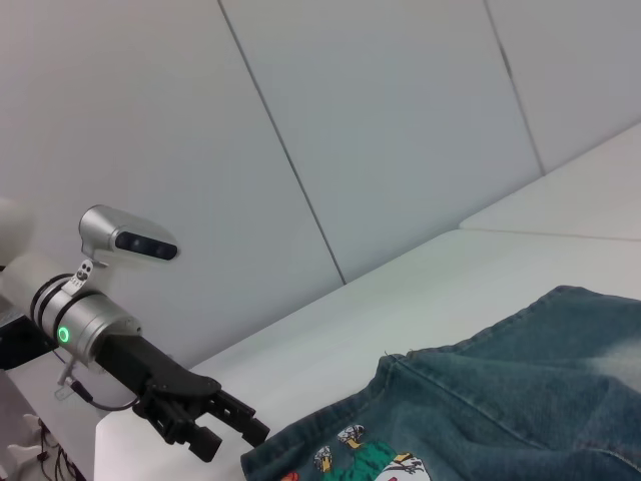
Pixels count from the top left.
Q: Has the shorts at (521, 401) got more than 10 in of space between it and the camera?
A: yep
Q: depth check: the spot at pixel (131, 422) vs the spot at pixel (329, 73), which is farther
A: the spot at pixel (329, 73)
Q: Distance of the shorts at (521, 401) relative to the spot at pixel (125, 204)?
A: 23.4 in
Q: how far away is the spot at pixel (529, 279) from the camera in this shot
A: 25.4 in
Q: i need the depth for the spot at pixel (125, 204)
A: 32.2 in
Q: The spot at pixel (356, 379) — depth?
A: 23.4 in
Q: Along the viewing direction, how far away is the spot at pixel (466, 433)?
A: 16.4 in
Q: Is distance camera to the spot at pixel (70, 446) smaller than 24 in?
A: nope
